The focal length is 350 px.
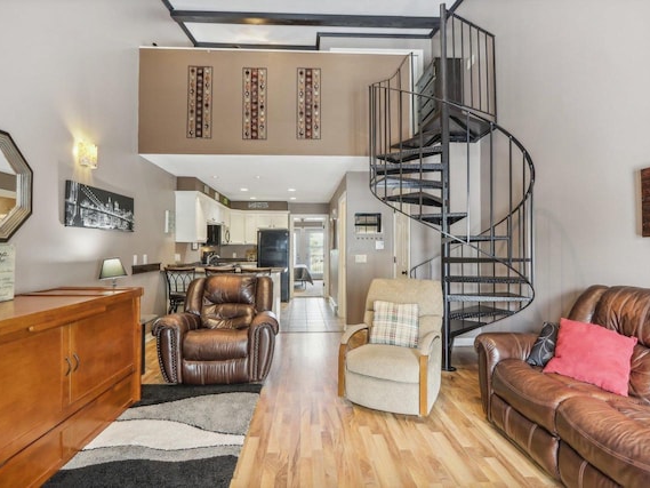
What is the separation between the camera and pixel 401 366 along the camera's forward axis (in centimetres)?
257

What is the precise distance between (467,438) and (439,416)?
315 mm

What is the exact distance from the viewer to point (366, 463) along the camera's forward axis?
2066 millimetres

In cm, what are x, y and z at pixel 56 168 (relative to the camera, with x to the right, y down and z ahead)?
(-226, -64, 293)

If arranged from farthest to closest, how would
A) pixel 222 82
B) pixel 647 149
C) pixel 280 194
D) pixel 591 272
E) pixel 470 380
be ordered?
pixel 280 194 > pixel 222 82 > pixel 470 380 > pixel 591 272 > pixel 647 149

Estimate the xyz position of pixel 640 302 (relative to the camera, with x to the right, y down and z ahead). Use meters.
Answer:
(1.95, 0.36, 2.17)

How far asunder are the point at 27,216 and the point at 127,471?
76.8 inches

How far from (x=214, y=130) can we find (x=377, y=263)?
3068 mm

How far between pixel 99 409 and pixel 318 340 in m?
2.88

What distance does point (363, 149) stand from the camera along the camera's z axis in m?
4.57

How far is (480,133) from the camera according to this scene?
13.7ft

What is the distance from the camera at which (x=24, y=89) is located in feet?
8.30

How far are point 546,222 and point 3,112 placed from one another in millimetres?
4448

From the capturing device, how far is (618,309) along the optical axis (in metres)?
2.27

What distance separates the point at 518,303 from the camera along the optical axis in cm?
372

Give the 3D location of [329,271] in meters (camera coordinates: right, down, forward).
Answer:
(0.11, 0.68, 8.70)

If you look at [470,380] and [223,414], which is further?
[470,380]

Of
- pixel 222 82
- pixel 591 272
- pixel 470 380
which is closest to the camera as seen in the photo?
pixel 591 272

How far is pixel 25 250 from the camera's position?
258cm

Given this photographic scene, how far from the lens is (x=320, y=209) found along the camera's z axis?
9.06 metres

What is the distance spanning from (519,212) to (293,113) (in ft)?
9.65

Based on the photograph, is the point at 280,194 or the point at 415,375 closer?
the point at 415,375

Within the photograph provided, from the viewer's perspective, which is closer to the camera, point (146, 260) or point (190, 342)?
point (190, 342)
